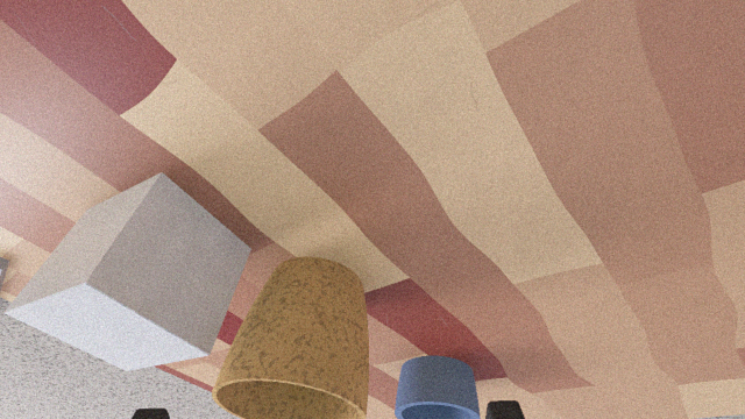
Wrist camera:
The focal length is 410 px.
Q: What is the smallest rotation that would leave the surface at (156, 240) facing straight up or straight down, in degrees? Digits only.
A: 90
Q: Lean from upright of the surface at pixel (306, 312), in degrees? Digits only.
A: 8
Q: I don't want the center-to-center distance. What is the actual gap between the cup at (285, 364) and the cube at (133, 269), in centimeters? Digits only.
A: 0.7
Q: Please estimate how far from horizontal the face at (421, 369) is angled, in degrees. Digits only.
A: 83
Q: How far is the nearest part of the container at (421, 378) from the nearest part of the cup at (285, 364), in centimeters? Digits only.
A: 5.2
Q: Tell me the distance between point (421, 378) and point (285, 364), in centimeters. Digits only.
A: 10.6
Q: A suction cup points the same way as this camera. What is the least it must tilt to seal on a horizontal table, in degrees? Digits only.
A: 47
